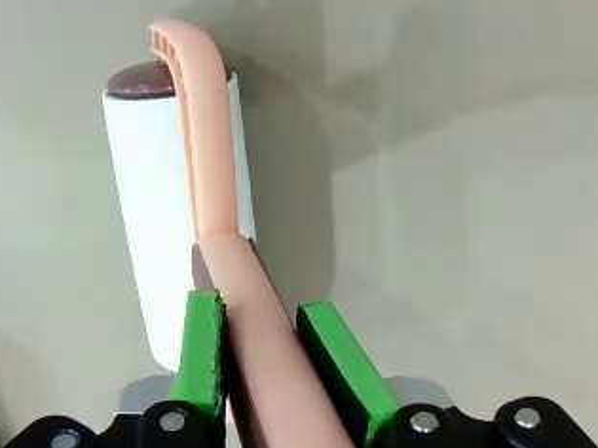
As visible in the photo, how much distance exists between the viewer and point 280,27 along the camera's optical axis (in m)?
0.21

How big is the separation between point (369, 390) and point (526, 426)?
2.9 centimetres

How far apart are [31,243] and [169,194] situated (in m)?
0.14

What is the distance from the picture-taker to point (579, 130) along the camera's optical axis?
0.19 m

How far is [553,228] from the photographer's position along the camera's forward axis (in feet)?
0.69

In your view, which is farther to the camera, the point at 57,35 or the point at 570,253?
the point at 57,35

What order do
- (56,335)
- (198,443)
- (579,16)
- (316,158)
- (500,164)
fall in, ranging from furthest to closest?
(56,335) > (316,158) > (500,164) > (579,16) > (198,443)

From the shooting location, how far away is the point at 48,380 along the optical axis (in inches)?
14.15

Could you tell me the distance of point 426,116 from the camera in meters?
0.21

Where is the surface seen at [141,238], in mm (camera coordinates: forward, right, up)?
(208, -49, -5)

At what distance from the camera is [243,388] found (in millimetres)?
127

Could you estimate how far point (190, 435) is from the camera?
4.04 inches

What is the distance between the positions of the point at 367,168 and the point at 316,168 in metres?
0.02

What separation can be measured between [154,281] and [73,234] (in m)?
0.10

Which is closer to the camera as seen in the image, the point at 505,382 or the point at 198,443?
the point at 198,443

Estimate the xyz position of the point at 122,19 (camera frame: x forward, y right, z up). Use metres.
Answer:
(0.236, -0.065, 0.074)

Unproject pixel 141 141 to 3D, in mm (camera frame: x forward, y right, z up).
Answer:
(199, -47, 24)

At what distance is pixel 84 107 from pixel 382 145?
0.399 feet

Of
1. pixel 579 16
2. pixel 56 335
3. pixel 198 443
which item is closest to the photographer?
pixel 198 443

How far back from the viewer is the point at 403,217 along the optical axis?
230 millimetres

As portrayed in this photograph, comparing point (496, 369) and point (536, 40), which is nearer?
point (536, 40)

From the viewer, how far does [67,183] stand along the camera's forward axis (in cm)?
28.4

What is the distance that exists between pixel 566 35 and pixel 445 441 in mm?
130
